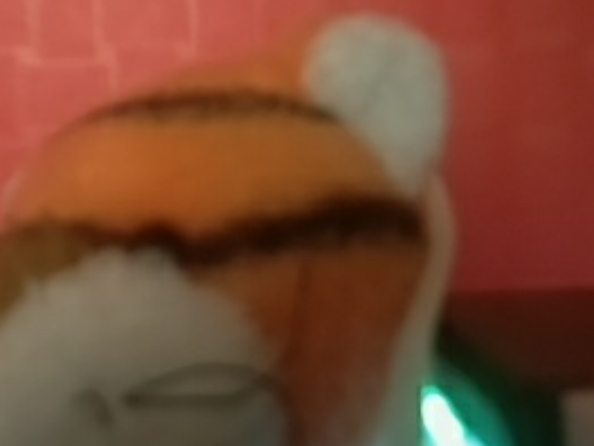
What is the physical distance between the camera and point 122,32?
0.07m

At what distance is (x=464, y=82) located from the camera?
0.08 metres

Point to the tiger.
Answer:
[190, 339]

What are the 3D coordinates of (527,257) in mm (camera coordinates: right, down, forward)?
(23, 4, 79)

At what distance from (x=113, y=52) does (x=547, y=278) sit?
50mm

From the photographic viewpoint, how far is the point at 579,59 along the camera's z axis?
7.7 cm

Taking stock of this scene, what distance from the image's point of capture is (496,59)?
0.08m

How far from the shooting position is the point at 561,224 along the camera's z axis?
79 mm

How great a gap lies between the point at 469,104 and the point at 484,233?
0.01 m

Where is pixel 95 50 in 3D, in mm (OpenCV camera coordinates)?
(-20, -17, 72)

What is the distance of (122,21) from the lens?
0.07 metres

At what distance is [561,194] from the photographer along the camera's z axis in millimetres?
78

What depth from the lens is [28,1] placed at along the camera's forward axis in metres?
0.07
